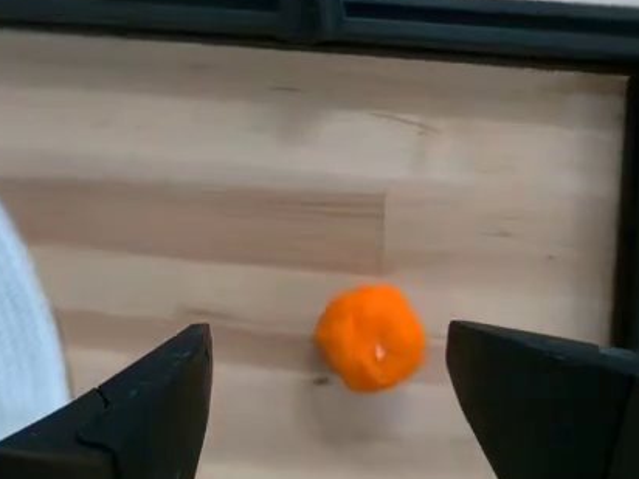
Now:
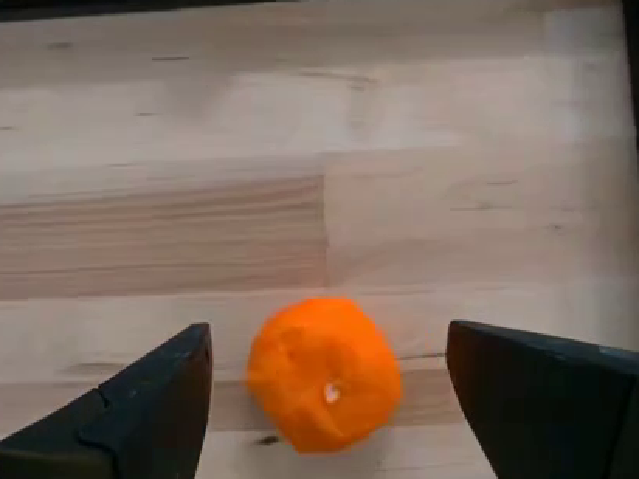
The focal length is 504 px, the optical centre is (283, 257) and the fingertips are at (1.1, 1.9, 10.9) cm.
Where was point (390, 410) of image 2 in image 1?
[415, 369]
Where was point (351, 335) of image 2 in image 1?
[397, 314]
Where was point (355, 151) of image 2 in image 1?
[414, 181]
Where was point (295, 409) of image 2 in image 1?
[353, 360]
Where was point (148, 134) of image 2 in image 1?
[258, 145]
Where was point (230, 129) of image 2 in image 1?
[321, 151]
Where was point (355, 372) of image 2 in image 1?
[398, 340]
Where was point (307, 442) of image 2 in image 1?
[358, 384]
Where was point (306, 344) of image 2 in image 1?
[364, 317]
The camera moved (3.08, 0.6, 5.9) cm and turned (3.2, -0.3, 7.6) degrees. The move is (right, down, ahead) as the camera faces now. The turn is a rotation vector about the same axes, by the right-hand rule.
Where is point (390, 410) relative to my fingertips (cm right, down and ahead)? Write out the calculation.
Match in image 1: (415, 369)
Lens distortion: small
Without the rotation = (415, 369) rotated by (-3.2, 0.3, -7.6) degrees = (435, 380)
Parallax in x = 435 - 390 = 45 px
Pixels from centre = 435 - 283 = 152 px
Depth = (focal length × move right - pixels from centre × move ahead) / parallax = (504 × 3.08 - 152 × 5.9) / 45 = (1552.32 - 896.8) / 45 = 655.52 / 45 = 14.6 cm
Right of the camera = (x - centre x) × depth / focal length = (390 - 283) × 14.6 / 504 = 3.1 cm
Down from the camera = (y - centre y) × depth / focal length = (410 - 257) × 14.6 / 504 = 4.4 cm
Offset = (right, down, depth) - fingertips = (3.1, 4.4, 14.6) - (1.1, 1.9, 10.9) = (2.0, 2.5, 3.7) cm
Is that point where the fingertips would close? no
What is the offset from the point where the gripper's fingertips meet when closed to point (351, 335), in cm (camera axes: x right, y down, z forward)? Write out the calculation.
Match in image 1: (397, 314)
Lens distortion: small
Without the rotation = (397, 314) rotated by (-3.2, 0.3, -7.6) degrees = (409, 327)
Parallax in x = 409 - 351 = 58 px
Pixels from centre = 409 - 283 = 126 px
Depth = (focal length × move right - pixels from centre × move ahead) / parallax = (504 × 3.08 - 126 × 5.9) / 58 = (1552.32 - 743.4) / 58 = 808.92 / 58 = 13.9 cm
Right of the camera = (x - centre x) × depth / focal length = (351 - 283) × 13.9 / 504 = 1.9 cm
Down from the camera = (y - centre y) × depth / focal length = (335 - 257) × 13.9 / 504 = 2.2 cm
Offset = (right, down, depth) - fingertips = (1.9, 2.2, 13.9) - (1.1, 1.9, 10.9) = (0.8, 0.3, 3.0) cm
Is that point where the fingertips would close? no
